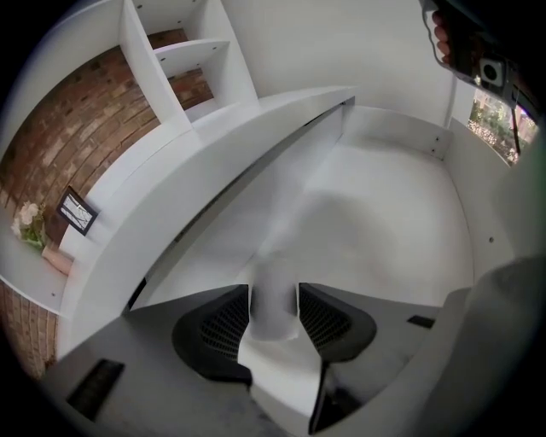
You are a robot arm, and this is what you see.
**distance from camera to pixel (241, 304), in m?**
roughly 0.076m

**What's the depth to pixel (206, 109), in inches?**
roughly 17.1in

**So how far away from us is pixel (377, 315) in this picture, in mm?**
roughly 38mm

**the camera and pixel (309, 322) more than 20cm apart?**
no

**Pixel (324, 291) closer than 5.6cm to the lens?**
no

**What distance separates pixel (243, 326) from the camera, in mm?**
roughly 75mm

